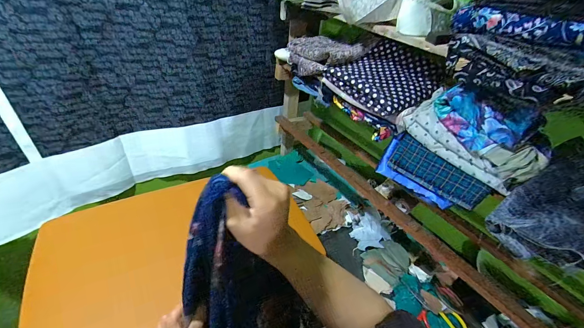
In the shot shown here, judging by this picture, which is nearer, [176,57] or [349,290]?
[349,290]

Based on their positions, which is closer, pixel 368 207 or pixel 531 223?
pixel 531 223

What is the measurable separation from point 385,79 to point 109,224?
3.164ft

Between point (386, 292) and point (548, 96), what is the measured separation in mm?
682

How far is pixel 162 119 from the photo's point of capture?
3.248 ft

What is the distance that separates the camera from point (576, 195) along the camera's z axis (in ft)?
1.651

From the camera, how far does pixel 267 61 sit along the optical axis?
107.6cm

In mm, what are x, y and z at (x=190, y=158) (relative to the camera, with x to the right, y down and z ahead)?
(-425, -24, 1115)

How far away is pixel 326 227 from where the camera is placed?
3.398ft

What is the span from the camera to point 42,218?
2.981ft

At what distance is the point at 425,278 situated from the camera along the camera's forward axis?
85.3 cm

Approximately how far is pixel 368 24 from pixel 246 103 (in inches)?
24.51

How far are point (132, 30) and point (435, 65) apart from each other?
0.858 meters

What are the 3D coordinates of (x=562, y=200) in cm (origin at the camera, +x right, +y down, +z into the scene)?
(50.1, 6.7, 49.1)

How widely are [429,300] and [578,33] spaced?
73.6 centimetres

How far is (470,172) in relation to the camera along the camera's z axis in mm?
564

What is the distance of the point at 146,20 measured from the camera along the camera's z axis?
786mm

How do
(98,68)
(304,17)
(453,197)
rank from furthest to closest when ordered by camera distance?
(304,17) > (98,68) > (453,197)

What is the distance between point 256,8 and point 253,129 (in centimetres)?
51.4

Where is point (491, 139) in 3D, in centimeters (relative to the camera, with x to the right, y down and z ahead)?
(39.4, -4.8, 52.3)

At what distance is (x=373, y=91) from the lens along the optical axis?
643 mm

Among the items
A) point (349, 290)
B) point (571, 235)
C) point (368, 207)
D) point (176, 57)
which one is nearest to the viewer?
point (349, 290)
